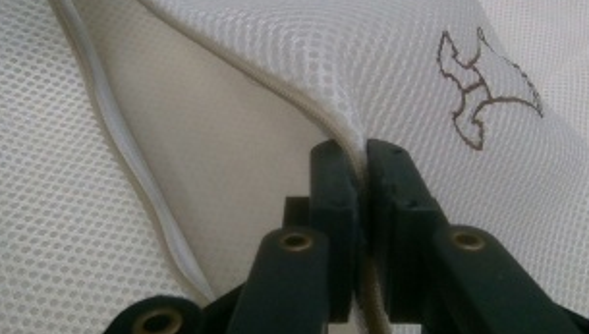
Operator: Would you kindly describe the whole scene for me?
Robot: Pale, off-white mesh fabric fills most of the view, with an opening that shows a smoother beige layer inside. Two black gripper fingers with brass-coloured fittings come up from the bottom and hold one edge of the opening. A dark outline design is stitched on the fabric at the upper right.
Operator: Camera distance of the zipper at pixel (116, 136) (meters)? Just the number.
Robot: 0.190
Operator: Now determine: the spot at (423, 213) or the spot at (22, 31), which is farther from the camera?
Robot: spot at (22, 31)
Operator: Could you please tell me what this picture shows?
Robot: A black gripper is pinching the edge of an opening in a pale mesh fabric item that has a dark outline stitched on it.
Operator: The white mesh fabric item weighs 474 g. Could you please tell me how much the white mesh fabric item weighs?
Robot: 474 g
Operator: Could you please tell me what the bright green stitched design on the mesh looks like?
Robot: It's dark brown, not green: a branching outline.
